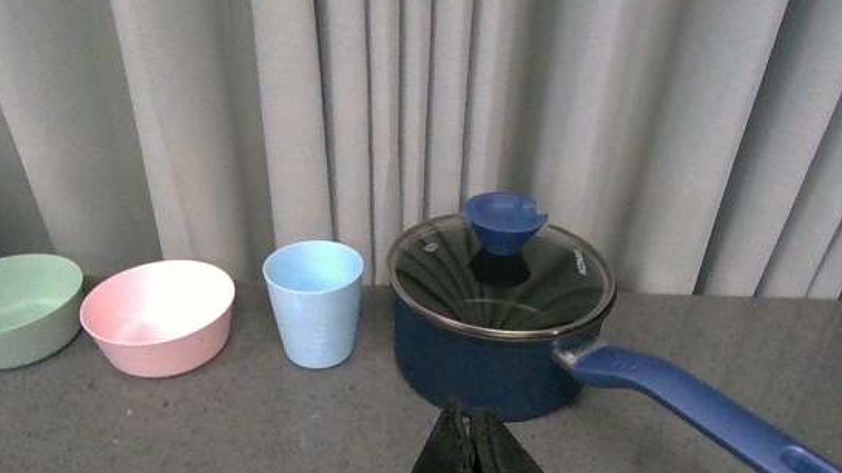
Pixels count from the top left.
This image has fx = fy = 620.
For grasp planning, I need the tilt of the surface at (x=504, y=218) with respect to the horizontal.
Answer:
5°
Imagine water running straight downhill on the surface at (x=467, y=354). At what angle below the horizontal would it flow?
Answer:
85°
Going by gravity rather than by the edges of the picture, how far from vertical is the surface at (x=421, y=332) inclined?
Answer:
7°
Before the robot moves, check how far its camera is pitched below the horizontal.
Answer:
27°
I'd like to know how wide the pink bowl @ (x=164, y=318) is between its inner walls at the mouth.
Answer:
12 centimeters
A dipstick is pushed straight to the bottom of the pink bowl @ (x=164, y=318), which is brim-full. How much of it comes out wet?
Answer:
4 centimeters
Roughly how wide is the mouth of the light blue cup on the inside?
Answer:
8 centimeters
